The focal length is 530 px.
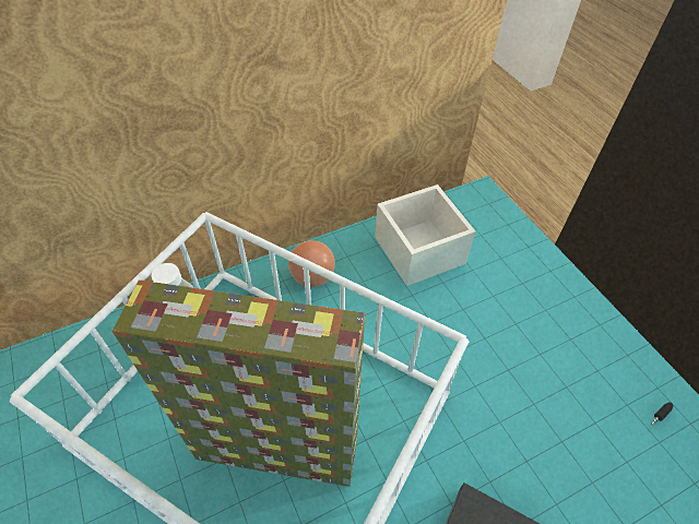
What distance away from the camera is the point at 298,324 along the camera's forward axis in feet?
1.292

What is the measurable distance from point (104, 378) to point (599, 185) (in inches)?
38.85

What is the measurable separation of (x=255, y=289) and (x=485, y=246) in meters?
0.361

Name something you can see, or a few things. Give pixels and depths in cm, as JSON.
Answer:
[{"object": "bin", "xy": [422, 228], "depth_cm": 84.1}, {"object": "ball", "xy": [315, 255], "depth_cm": 72.5}, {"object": "box", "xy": [250, 377], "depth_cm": 41.1}]

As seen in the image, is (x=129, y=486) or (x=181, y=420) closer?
(x=129, y=486)

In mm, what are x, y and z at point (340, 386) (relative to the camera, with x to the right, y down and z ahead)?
(-7, 95, 399)

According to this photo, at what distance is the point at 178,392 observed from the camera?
0.461m

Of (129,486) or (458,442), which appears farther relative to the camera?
(458,442)

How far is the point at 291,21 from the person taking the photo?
0.631 metres

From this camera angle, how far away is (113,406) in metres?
0.654

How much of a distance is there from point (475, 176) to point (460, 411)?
1564 millimetres

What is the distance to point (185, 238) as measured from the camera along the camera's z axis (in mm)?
651

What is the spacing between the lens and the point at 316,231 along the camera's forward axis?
93.9 centimetres

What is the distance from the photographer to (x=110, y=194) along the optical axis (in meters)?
0.691

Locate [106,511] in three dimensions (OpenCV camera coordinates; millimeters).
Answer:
(-267, 274, 579)

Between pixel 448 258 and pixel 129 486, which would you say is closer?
pixel 129 486

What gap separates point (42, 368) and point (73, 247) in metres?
0.238

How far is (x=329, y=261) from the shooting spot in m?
0.735
